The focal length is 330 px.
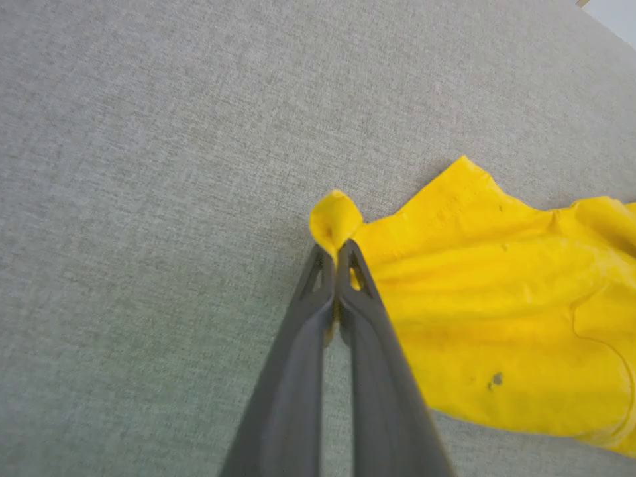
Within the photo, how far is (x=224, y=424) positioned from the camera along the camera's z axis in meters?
0.120

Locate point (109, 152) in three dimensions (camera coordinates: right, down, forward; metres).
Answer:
(-0.082, -0.034, 0.126)

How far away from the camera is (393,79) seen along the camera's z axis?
17.3cm

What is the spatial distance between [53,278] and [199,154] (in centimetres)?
6.9

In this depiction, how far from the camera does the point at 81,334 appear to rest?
11.2cm

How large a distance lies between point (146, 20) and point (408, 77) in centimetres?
13.4

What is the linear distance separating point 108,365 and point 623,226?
0.261 m

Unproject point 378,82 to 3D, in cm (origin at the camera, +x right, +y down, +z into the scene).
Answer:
(3.2, -8.4, 17.0)

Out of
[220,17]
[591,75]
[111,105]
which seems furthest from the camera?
[591,75]

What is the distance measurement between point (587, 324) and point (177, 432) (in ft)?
0.639

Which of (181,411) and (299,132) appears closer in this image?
(181,411)

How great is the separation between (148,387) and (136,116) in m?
0.105

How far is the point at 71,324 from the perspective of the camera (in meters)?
0.112

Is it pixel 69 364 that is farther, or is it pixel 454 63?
pixel 454 63

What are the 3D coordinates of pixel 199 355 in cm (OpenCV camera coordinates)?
(-4.4, 4.4, 12.3)

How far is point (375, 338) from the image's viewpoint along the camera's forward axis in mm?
72

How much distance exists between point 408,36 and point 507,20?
0.338 ft

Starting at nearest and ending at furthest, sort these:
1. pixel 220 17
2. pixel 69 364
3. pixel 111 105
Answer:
pixel 69 364 → pixel 111 105 → pixel 220 17

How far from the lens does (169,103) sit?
0.450 feet

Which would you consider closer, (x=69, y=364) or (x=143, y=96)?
(x=69, y=364)

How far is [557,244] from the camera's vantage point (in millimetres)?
160

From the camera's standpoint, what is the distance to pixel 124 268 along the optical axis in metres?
0.120

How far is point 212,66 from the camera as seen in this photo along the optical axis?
0.481 feet
